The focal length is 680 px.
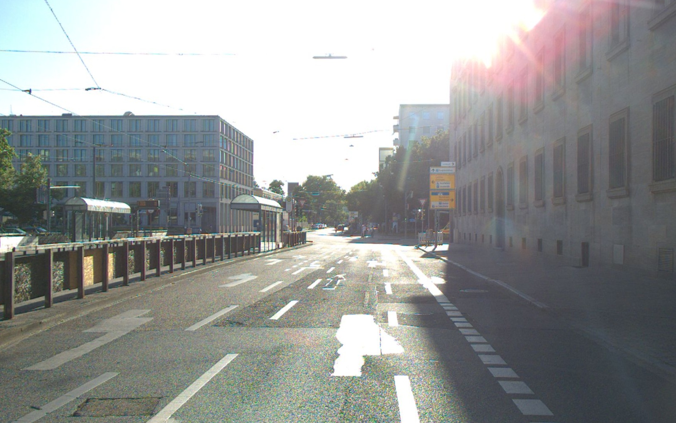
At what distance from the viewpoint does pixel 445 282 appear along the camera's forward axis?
65.1 ft

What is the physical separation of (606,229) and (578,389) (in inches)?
638

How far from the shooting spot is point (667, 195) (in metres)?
17.0

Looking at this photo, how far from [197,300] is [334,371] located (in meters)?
7.46

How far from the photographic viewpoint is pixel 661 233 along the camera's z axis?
1733 centimetres

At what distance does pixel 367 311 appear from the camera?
497 inches

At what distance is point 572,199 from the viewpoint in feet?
83.0

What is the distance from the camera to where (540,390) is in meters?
6.50

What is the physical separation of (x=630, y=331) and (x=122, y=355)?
287 inches

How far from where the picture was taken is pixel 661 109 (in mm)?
17068

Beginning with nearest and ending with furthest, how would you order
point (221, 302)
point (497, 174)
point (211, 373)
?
point (211, 373), point (221, 302), point (497, 174)

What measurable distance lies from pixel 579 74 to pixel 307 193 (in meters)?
42.5

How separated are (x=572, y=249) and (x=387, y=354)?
18.8 meters

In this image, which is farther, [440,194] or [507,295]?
[440,194]

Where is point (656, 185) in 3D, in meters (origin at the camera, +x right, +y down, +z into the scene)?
(8.23, -0.63, 17.39)

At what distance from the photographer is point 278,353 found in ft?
27.2

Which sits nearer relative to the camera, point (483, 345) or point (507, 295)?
point (483, 345)

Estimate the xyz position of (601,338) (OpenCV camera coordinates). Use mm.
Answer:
(3853, 1762, 9795)

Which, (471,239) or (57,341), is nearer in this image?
(57,341)

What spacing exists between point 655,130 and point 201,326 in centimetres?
1303

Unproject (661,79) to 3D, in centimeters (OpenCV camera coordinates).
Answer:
(833, -324, 1738)

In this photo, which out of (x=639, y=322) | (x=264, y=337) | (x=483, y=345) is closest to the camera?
(x=483, y=345)

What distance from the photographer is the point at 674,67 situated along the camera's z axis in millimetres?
16602
